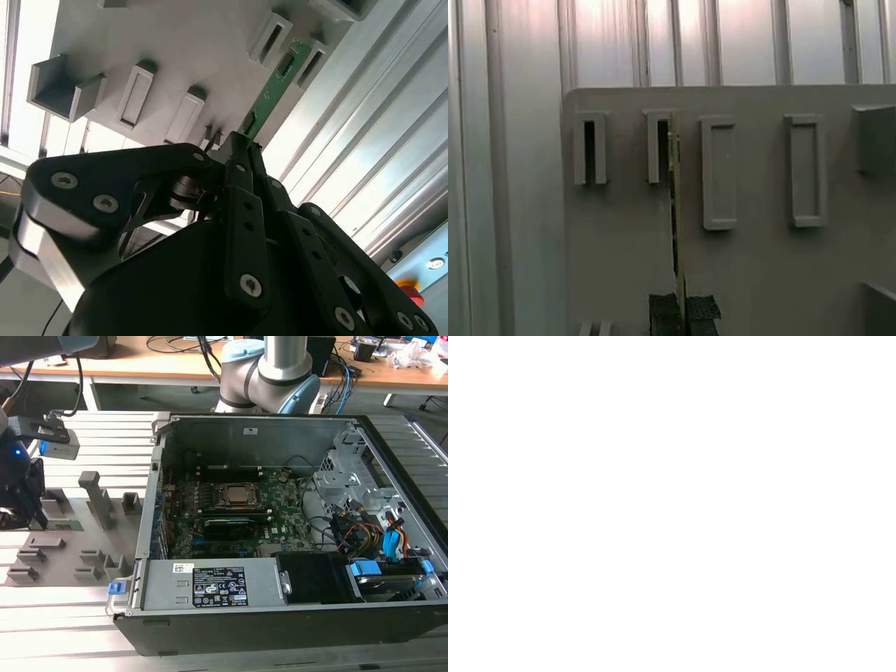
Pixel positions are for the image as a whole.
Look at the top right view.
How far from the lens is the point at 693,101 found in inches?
10.40

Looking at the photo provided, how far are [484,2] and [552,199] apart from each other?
0.116 metres

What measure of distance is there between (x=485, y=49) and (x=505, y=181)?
73 mm

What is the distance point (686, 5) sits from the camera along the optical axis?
0.269m

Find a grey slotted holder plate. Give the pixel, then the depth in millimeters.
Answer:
(838, 272), 276 millimeters

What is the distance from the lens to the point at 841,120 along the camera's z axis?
0.894 feet

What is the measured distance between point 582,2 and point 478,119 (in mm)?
87

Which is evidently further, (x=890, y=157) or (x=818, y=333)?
(x=818, y=333)

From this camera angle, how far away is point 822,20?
0.906 feet

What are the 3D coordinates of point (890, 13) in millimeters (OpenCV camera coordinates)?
(125, -89, 279)

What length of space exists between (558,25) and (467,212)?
0.376 feet

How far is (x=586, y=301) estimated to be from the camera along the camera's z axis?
0.869ft

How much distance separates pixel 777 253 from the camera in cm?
27.3

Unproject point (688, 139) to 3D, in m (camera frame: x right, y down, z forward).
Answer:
(0.008, -0.015, 0.262)

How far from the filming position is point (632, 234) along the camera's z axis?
0.266 meters

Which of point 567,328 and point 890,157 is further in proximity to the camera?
point 567,328

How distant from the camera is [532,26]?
26.3 centimetres

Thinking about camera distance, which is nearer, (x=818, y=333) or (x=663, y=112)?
(x=663, y=112)
